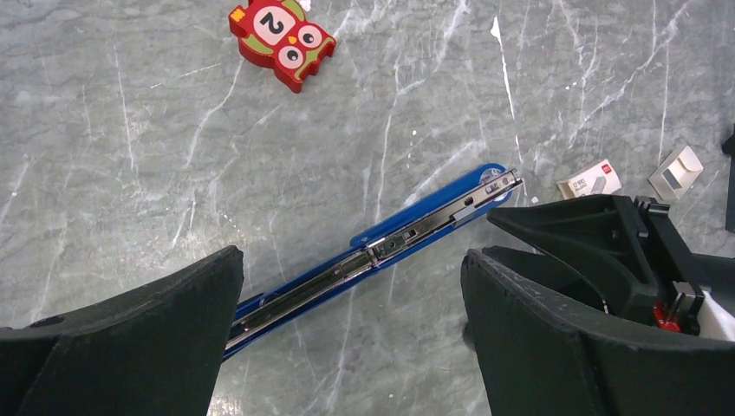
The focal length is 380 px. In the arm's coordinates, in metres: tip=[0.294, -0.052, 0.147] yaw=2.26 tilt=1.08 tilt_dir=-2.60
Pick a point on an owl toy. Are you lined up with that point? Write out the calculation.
Owl toy: pixel (284, 43)
Where the gripper would land, going straight down: (308, 263)
Gap right in the picture ≈ -0.027 m
Gap up in the picture ≈ 0.159 m
Picture right, in the arm's axes = (cos(yaw), sin(yaw)) = (cos(2.26), sin(2.26)) = (-0.636, 0.772)
Picture up, in the arm's axes = (-sin(yaw), cos(yaw)) = (-0.772, -0.636)
Move = gap right × picture right + gap up × picture up = -0.027 × (-0.636, 0.772) + 0.159 × (-0.772, -0.636) = (-0.106, -0.122) m
New position = tip + move = (0.294, -0.052) + (-0.106, -0.122) = (0.188, -0.174) m
Length of the move = √((-0.106)² + (-0.122)²) = 0.162 m
Lined up (within 0.02 m)? 0.162 ≥ 0.02, so no
